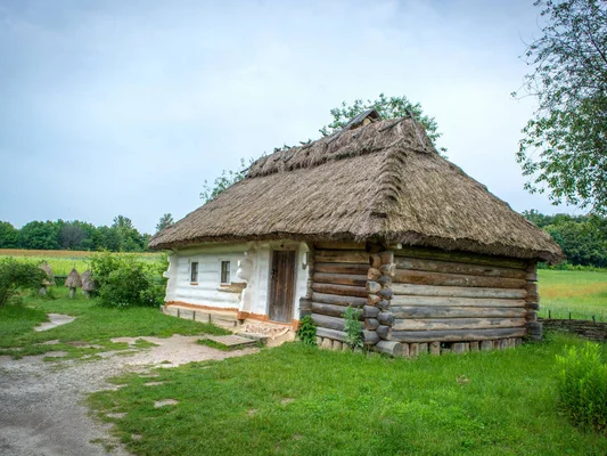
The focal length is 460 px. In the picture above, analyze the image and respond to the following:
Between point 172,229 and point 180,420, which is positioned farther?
point 172,229

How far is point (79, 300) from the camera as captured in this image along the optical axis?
62.7 ft

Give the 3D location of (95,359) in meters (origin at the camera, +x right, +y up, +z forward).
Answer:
(-3.75, -2.37, 8.32)

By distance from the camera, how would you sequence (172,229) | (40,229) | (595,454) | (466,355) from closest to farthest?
(595,454) < (466,355) < (172,229) < (40,229)

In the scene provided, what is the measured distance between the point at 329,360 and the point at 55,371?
4492mm

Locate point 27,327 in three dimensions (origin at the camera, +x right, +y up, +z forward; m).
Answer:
(-6.72, -2.43, 11.28)

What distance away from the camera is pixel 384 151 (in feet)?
38.8

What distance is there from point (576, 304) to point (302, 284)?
2082cm

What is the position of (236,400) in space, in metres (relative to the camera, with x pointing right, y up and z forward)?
(-0.83, -2.14, 5.73)

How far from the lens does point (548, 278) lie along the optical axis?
3596 centimetres

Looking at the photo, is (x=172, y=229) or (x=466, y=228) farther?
(x=172, y=229)

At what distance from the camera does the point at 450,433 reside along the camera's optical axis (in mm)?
4783

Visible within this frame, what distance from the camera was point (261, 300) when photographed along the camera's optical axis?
11848 millimetres

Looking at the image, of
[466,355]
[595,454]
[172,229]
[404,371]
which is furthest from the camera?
[172,229]

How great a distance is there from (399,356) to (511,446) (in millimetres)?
3986

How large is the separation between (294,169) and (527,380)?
967 cm

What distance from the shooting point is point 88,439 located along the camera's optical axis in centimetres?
453

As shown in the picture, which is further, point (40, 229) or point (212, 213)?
point (40, 229)

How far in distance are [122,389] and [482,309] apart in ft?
26.1

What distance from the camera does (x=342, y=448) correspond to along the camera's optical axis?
14.3 ft

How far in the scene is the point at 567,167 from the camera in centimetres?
1182

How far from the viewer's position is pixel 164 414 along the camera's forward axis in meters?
5.27

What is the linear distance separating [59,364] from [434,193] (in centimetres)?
806
